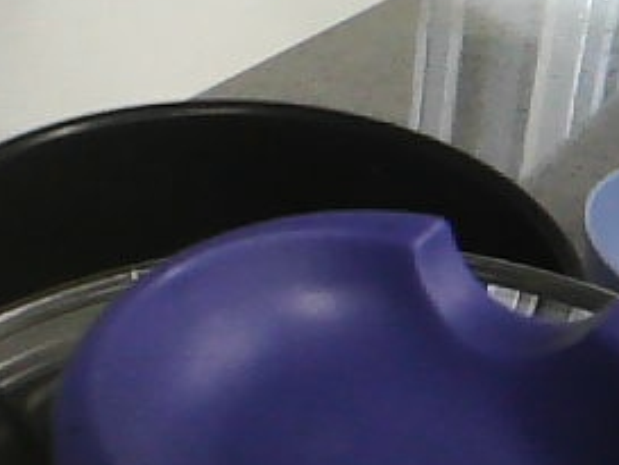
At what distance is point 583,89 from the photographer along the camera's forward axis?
71.5 cm

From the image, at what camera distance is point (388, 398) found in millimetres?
120

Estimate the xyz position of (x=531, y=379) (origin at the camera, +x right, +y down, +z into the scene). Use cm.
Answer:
(2.3, 1.5, 11.7)

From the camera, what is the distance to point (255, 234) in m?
0.128

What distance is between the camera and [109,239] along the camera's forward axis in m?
0.367

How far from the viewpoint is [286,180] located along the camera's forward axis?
1.233ft

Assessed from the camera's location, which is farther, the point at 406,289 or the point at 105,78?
the point at 105,78

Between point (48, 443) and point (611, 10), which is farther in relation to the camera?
point (611, 10)

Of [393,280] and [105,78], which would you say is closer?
[393,280]

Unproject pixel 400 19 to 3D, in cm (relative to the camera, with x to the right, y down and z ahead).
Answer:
(6.5, -15.4, 79.8)

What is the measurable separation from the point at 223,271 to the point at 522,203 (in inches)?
7.71

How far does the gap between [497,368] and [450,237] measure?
0.061 ft

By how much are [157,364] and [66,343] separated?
0.177ft

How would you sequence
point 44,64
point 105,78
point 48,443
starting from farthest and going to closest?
1. point 105,78
2. point 44,64
3. point 48,443

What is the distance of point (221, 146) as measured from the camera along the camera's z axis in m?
0.371

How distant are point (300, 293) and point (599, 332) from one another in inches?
1.30

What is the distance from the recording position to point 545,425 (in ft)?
0.375

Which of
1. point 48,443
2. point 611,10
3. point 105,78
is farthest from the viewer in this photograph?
point 611,10

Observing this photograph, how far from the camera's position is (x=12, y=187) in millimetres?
326

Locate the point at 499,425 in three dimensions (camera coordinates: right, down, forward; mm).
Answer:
(20, 20, 116)

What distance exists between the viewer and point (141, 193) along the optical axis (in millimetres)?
368

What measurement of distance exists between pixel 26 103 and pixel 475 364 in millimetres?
470
